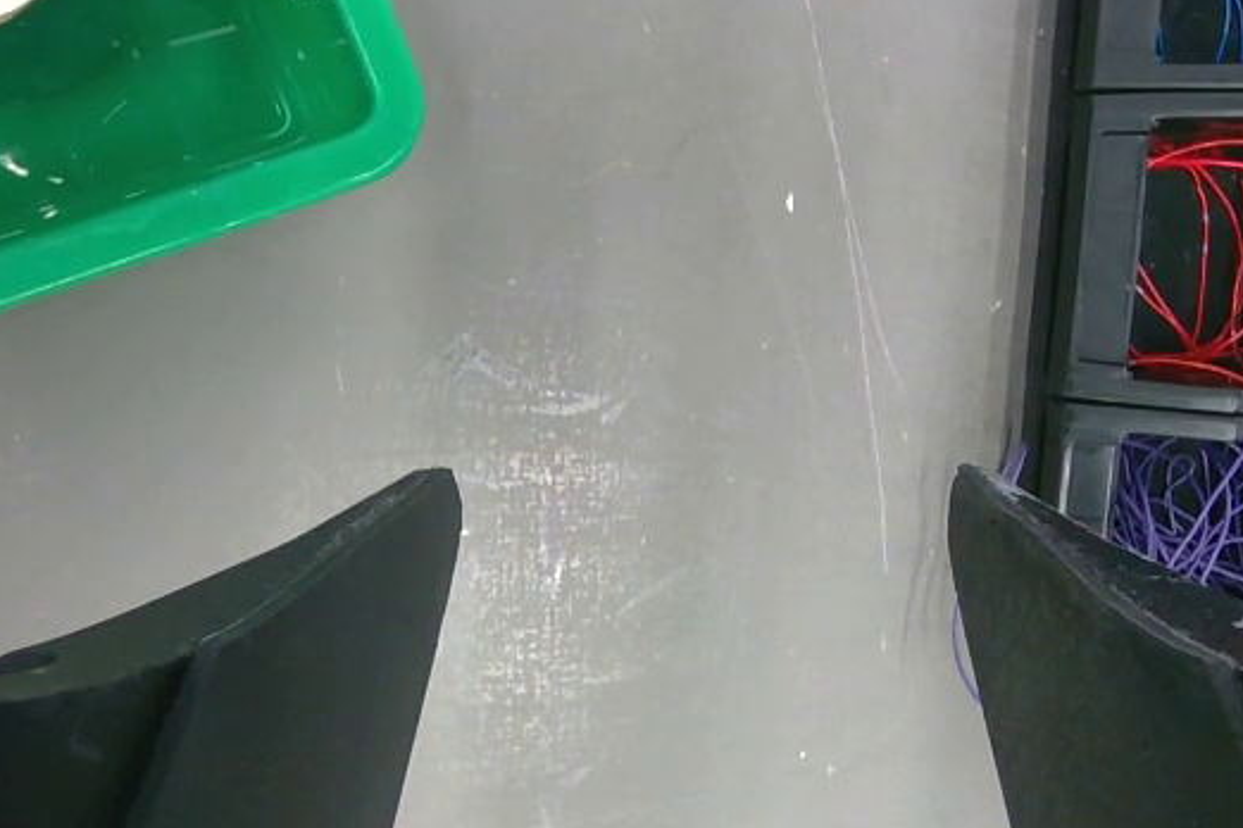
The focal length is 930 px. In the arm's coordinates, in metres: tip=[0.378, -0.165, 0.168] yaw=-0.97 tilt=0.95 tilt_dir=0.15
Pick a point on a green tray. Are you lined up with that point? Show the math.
Green tray: pixel (210, 79)
Where the gripper would land if lowered straight down: (441, 418)
Error right in the picture ~ -0.061 m
Error up in the picture ~ 0.091 m
Picture right, in the arm's axes = (cos(yaw), sin(yaw)) = (cos(-0.97), sin(-0.97)) = (0.565, -0.825)
Picture up, in the arm's axes = (-sin(yaw), cos(yaw)) = (0.825, 0.565)
Move = error right * picture right + error up * picture up = -0.061 * (0.565, -0.825) + 0.091 * (0.825, 0.565) = (0.041, 0.102) m
Target = tip + move = (0.378, -0.165) + (0.041, 0.102) = (0.419, -0.063) m
Distance to move = sqrt(0.041**2 + 0.102**2) = 0.110 m
Lined up (within 0.02 m)? 0.110 >= 0.02, so no
